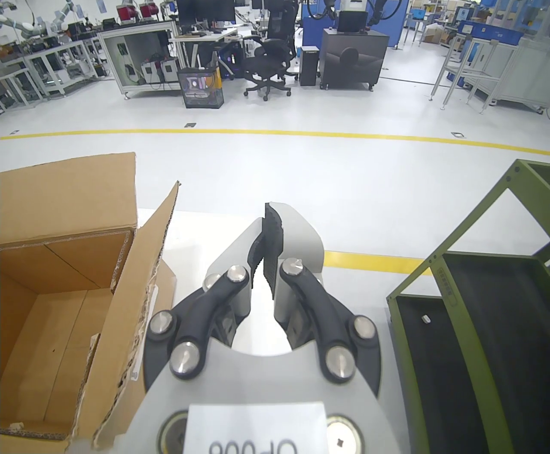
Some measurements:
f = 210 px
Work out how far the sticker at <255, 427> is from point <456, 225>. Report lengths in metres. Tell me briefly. The actual distance between the sticker at <255, 427> and point <456, 225> is close to 1.79 m.
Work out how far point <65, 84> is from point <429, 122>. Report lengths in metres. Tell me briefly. The actual distance between point <65, 84> and point <429, 122> is close to 5.92 m.
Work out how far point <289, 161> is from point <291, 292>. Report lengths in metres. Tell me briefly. The actual distance between point <289, 161> and point <291, 292> is close to 1.85 m.
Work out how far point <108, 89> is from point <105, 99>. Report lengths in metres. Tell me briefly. The actual distance between point <108, 89> and point <105, 99> is close to 0.64 m.
